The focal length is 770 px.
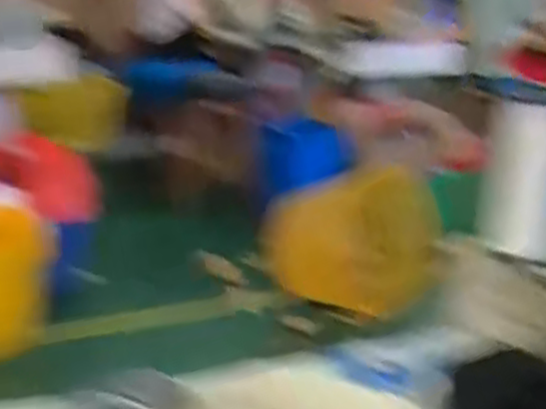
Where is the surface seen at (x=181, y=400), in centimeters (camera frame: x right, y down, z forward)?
(-6.5, 13.8, 54.8)

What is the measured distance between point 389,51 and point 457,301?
228.0cm

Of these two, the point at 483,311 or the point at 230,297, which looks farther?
the point at 230,297

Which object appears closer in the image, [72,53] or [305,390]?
[305,390]

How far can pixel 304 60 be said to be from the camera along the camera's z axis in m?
2.793

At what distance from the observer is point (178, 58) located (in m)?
2.870

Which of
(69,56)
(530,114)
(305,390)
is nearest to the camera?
(305,390)

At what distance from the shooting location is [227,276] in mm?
2826

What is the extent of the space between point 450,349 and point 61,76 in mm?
2256

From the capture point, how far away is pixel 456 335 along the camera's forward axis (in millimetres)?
673

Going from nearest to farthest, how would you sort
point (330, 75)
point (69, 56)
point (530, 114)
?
1. point (530, 114)
2. point (69, 56)
3. point (330, 75)

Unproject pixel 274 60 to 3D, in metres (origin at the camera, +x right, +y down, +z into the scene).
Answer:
(0.008, -0.545, 2.929)

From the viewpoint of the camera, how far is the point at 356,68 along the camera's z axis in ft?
9.341

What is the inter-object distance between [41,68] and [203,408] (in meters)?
2.271

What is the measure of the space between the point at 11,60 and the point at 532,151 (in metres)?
2.087

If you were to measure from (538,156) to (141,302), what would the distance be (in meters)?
2.295

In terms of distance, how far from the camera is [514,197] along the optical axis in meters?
0.667

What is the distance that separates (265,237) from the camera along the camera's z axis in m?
2.832

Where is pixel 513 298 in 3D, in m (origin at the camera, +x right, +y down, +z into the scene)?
(0.201, 0.079, 0.644)

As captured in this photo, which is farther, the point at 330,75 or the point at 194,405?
the point at 330,75

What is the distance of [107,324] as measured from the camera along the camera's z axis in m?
2.406

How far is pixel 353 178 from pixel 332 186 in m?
0.081

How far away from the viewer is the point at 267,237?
2819 millimetres
